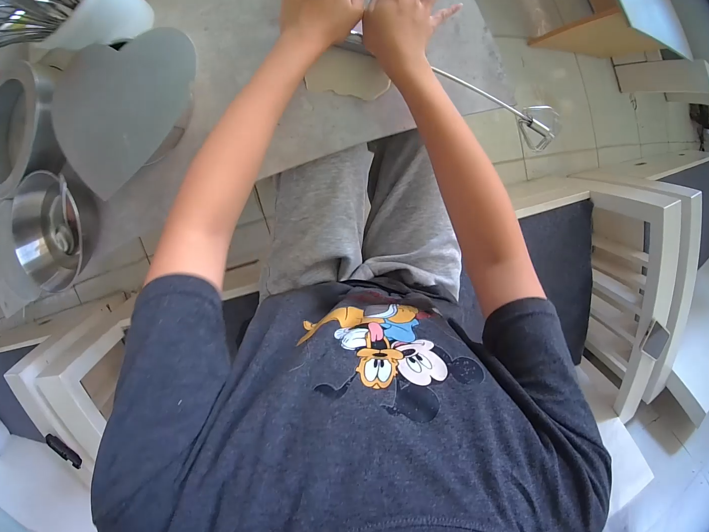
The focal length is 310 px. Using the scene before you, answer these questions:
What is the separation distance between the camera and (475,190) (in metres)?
0.244

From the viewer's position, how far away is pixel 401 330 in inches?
10.38

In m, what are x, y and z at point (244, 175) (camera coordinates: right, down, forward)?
(-0.087, -0.074, 0.231)

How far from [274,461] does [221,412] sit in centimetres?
4.9

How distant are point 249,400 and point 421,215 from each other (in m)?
0.349

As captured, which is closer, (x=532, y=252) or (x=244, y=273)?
(x=532, y=252)

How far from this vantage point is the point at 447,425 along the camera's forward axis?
0.561 feet

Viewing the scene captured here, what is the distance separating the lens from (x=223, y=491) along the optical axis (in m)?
0.119

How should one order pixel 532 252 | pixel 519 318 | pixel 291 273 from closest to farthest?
pixel 519 318
pixel 291 273
pixel 532 252

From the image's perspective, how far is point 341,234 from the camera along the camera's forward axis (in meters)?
0.380

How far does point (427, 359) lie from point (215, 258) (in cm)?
17.6

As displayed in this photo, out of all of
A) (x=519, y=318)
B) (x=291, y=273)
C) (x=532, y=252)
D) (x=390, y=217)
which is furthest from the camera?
(x=532, y=252)

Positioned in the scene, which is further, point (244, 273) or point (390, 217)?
point (244, 273)

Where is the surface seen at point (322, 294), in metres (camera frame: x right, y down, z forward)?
(-0.038, 0.034, 0.367)

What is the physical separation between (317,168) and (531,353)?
296 millimetres

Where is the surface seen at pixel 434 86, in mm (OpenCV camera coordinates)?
(80, -168, 250)

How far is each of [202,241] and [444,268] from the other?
14.18 inches

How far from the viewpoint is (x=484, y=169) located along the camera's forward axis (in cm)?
24.4

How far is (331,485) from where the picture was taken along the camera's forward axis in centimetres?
13.3

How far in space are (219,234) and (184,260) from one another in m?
0.035

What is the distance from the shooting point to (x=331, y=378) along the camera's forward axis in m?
0.201

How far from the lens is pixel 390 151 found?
1.445 ft
